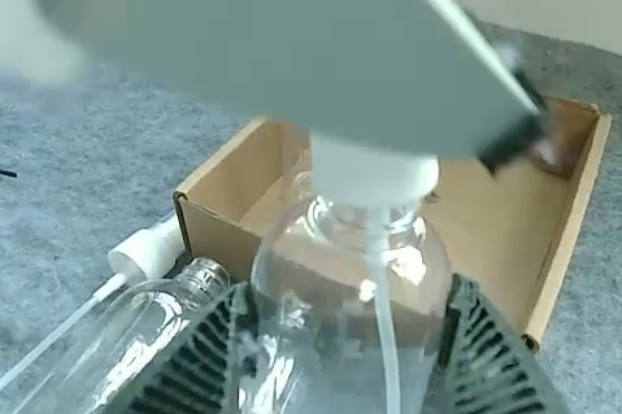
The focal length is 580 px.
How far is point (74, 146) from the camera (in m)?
0.327
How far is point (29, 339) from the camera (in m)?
0.233
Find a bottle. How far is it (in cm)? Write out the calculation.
Location: (335, 389)
Edges: (258, 310), (439, 341)
Apparent size = sqrt((439 - 258)^2 + (341 - 310)^2) = 184 px
Physical size ≈ 3.7 cm
Distance = focal length * physical size / apparent size = 580 * 3.7 / 184 = 11.7 cm
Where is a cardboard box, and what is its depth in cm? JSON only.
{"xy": [508, 225], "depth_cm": 29.3}
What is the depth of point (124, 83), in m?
0.376
